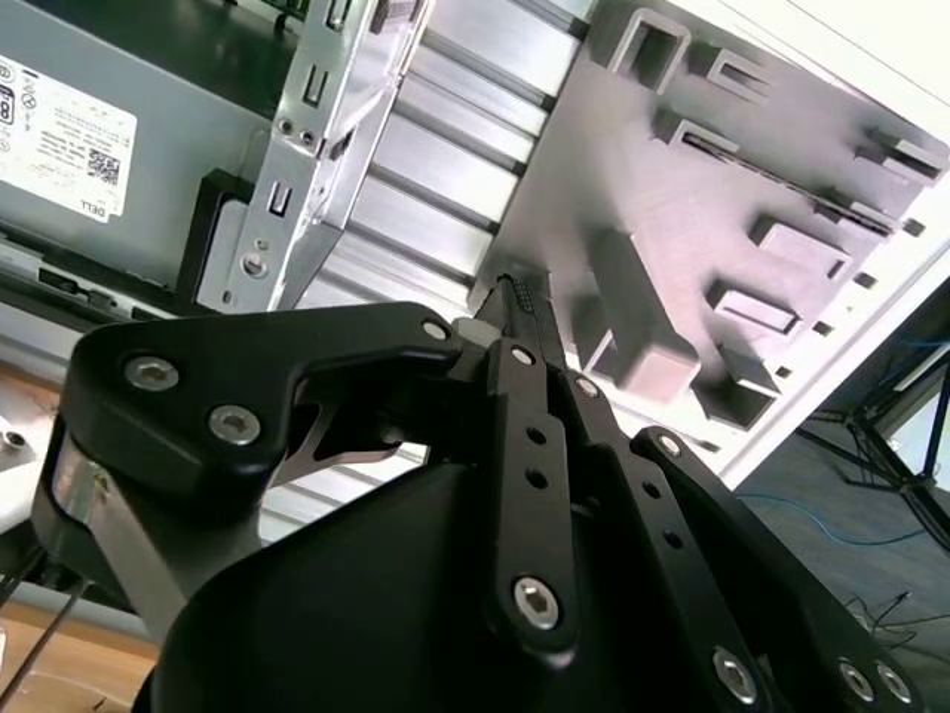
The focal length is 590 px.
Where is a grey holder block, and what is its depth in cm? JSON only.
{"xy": [774, 236], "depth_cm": 34.6}
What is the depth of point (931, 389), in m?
1.228
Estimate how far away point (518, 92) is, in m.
0.328
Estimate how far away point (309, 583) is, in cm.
6.3
